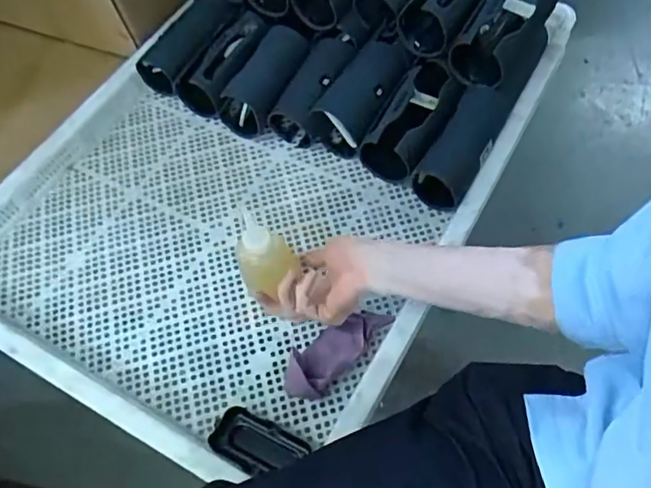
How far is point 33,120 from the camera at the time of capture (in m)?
1.086

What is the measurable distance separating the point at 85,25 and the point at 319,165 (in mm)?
470

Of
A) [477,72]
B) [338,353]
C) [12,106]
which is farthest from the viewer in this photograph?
[12,106]

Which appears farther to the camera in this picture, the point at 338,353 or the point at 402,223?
the point at 402,223

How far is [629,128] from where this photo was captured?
1.296m

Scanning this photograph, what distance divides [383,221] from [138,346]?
1.123 feet

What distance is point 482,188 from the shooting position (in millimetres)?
699

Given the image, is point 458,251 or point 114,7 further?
point 114,7

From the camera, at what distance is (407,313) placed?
0.611 m

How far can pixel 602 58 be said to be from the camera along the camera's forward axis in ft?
4.804

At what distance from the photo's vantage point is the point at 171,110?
0.880m

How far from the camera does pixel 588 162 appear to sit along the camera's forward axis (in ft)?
4.206

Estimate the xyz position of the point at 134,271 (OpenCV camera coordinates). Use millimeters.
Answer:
(-246, 35, 739)

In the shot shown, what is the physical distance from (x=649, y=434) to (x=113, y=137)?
2.595 feet

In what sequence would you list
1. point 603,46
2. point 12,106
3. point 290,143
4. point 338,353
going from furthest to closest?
1. point 603,46
2. point 12,106
3. point 290,143
4. point 338,353

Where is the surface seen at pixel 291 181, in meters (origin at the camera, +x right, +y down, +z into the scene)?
(-0.046, -0.087, 0.775)

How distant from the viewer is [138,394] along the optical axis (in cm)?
65.1

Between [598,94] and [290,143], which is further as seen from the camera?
[598,94]

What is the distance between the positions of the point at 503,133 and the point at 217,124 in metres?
0.417

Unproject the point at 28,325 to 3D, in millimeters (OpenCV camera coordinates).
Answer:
(-365, 101, 714)

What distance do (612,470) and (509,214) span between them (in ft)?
3.209

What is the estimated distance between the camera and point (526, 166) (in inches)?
49.59

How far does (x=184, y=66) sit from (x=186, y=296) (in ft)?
1.239
